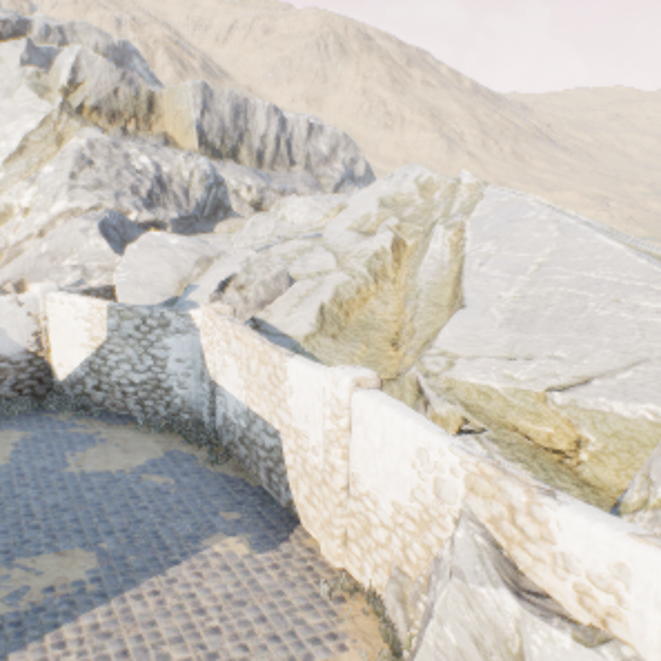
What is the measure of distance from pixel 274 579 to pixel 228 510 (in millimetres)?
2575

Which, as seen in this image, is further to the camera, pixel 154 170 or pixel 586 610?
pixel 154 170

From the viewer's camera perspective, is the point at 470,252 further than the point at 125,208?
No

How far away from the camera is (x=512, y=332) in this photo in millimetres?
13550

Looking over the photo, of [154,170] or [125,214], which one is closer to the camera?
[125,214]

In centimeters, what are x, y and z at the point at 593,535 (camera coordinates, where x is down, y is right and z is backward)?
(196, 246, -685)

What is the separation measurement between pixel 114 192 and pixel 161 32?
186 feet

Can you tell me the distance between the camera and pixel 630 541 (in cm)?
652

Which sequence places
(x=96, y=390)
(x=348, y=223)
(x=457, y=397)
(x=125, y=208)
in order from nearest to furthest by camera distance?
(x=457, y=397)
(x=96, y=390)
(x=348, y=223)
(x=125, y=208)

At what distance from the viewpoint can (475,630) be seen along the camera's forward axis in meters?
7.66

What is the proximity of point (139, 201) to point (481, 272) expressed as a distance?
17826mm

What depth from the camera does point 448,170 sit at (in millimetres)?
71448

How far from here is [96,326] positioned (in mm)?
18441

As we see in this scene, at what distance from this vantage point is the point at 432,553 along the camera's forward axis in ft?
30.2

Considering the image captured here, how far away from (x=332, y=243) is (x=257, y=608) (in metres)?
14.5

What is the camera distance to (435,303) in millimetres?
17005

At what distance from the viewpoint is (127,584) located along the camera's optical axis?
10.6 metres

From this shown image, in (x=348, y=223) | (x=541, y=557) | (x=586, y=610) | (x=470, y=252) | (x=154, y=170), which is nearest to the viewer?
(x=586, y=610)

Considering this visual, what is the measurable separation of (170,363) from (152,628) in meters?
8.86

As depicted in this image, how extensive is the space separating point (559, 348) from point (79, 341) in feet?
40.7

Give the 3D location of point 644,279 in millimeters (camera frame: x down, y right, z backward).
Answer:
(-867, 5609, -13533)

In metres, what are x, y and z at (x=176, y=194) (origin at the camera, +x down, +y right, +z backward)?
(-6.07, -7.08, -32.40)

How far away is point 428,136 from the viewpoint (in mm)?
75305
